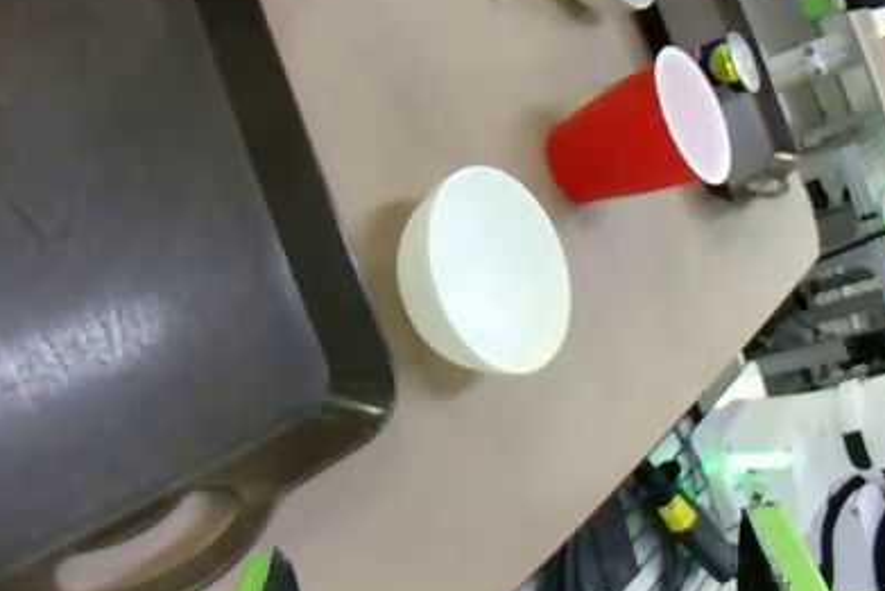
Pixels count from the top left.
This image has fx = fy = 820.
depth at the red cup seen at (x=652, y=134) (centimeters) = 52.0
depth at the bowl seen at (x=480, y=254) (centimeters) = 43.5
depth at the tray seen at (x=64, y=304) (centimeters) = 29.0
